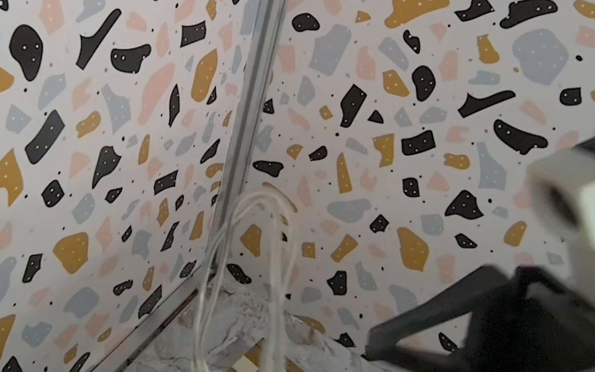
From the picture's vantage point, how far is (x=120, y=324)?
65.9 centimetres

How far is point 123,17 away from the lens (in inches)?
17.06

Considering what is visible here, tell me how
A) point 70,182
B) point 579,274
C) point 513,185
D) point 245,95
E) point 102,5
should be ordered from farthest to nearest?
point 245,95 > point 513,185 > point 70,182 > point 102,5 > point 579,274

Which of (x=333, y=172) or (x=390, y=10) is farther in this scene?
(x=333, y=172)

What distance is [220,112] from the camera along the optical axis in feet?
2.318

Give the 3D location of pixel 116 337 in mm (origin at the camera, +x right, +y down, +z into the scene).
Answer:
(-249, 192, 659)

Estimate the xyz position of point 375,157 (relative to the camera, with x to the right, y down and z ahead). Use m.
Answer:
(0.100, -0.039, 0.704)

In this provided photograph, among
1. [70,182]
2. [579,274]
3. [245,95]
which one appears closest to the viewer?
[579,274]

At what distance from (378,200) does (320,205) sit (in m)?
0.085

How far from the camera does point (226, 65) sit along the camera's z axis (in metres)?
0.668

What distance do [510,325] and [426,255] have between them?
462 millimetres

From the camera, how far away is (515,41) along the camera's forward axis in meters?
0.604

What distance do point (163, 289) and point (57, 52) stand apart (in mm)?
452

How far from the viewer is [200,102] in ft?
2.122

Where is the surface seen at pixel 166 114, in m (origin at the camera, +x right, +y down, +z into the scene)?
(-0.163, -0.081, 0.574)

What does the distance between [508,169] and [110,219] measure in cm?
48.5

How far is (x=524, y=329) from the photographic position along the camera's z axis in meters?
0.265

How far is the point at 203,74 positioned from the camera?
2.042ft

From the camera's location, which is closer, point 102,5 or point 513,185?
point 102,5

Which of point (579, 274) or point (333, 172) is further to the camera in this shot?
point (333, 172)

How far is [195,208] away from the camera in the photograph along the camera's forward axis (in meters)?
0.755

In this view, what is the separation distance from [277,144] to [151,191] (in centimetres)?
21.5
